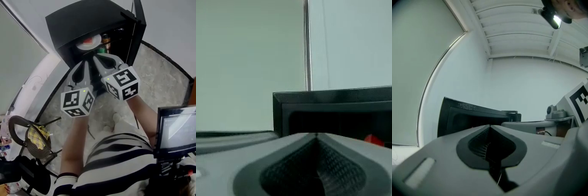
The spot at column 383, row 55 or the spot at column 305, row 38, which one's closer?

The spot at column 383, row 55.

Quick one: the spot at column 210, row 66 or the spot at column 326, row 10, which is farther out from the camera?

The spot at column 210, row 66.

The spot at column 358, row 39 is how far from the camera (centimeters)?

~71.4 centimetres.

What depth would a depth sensor at the camera report for the spot at column 204, row 30 (centimeters)?

~101.3 centimetres.

Does the gap between the lens and the spot at column 285, row 11 exceed 200 centimetres?

No.

Measure how far the spot at column 358, row 39 and the spot at column 204, row 30 are from each other. Measure in centimeters.

~133.9 centimetres.

